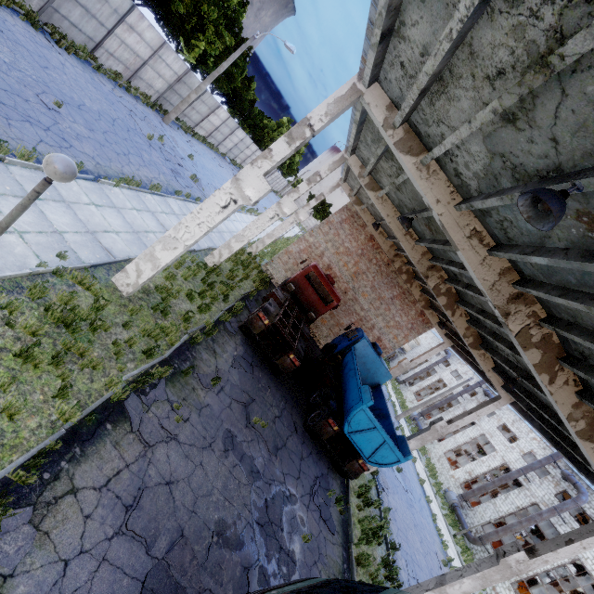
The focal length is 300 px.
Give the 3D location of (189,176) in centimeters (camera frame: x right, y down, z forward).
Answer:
(-693, -776, 1919)

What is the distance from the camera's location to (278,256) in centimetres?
2117

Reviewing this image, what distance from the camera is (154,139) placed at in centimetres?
1770

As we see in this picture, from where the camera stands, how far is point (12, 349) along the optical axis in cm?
502

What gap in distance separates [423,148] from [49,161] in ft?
21.6

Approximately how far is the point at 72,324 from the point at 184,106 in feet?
69.5

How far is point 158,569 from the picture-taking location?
195 inches

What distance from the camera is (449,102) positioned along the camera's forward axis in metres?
4.78

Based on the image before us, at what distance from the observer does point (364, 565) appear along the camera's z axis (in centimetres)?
1007

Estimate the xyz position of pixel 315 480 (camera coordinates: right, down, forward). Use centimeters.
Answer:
(66, 668, 1082)

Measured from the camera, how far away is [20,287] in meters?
5.76

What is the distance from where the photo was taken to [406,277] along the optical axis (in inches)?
778

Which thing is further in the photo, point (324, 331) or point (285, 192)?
point (285, 192)

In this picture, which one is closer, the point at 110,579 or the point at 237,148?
the point at 110,579

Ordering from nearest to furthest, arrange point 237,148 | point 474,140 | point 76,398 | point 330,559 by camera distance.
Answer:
point 474,140 → point 76,398 → point 330,559 → point 237,148

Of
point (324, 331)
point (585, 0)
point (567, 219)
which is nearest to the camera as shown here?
point (585, 0)

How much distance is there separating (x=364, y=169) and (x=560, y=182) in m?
9.45

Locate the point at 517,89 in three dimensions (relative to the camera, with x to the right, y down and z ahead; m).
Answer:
(2.35, -2.21, 3.16)

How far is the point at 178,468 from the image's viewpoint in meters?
6.39

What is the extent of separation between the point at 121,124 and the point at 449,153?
15722 mm

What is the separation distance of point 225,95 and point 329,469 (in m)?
40.9

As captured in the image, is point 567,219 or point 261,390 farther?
point 261,390

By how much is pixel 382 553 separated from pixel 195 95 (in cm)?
2849
